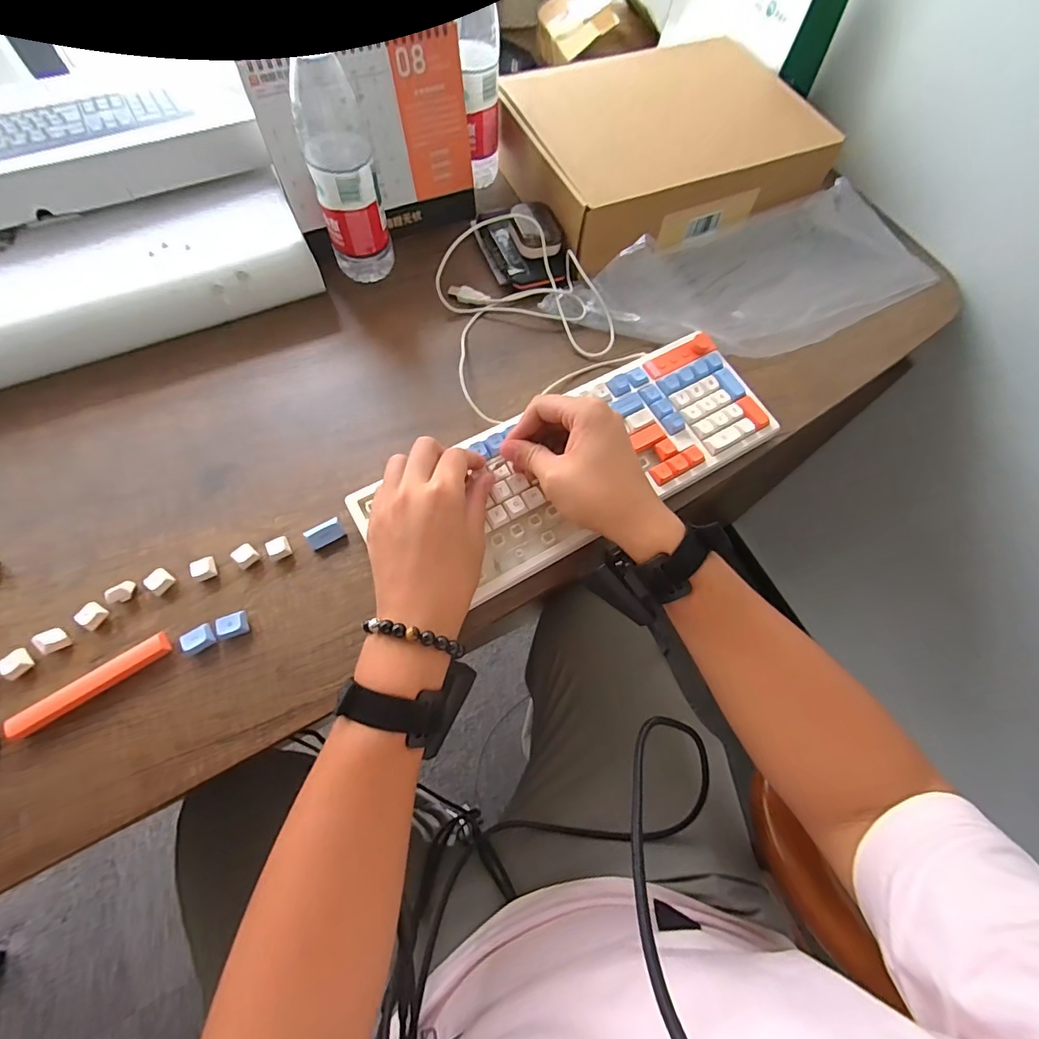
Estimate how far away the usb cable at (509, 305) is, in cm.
53.9
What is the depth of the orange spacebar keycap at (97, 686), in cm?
37.5
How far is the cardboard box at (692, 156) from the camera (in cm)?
61.8
